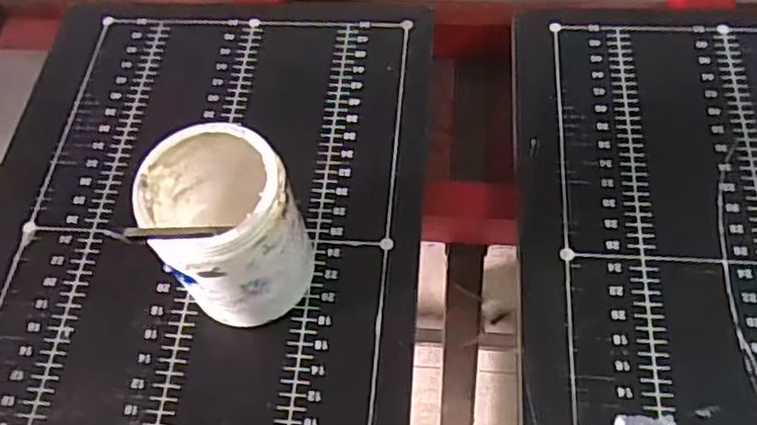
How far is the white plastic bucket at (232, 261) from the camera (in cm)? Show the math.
Edge pixels: (176, 131), (280, 317)
Real size ≈ 15.8 cm
Size in pixels = sqrt((280 - 176)^2 + (317 - 131)^2) = 213 px
Focal length ≈ 680 px
Distance from the camera = focal length * real size / size in pixels = 680 * 15.8 / 213 = 50.4 cm
